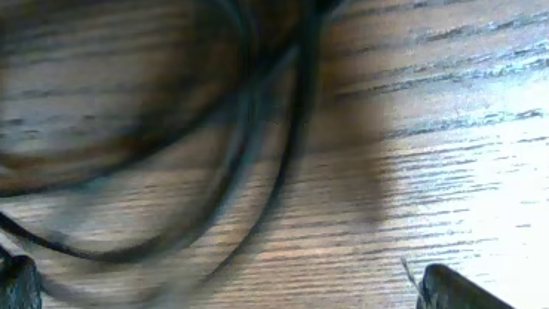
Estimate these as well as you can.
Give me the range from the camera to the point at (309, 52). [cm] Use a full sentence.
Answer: Seen from the camera, the point at (309, 52) lies at a depth of 9.6 cm.
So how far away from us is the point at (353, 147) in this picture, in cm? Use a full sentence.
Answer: The point at (353, 147) has a depth from the camera of 10.6 cm.
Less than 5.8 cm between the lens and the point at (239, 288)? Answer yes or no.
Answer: no
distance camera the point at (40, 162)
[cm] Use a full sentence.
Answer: The point at (40, 162) has a depth from the camera of 11.4 cm.
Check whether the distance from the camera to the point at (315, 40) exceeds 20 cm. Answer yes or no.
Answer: no
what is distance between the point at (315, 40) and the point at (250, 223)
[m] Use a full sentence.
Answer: In the real scene, the point at (315, 40) and the point at (250, 223) are separated by 0.048 m, point to point.
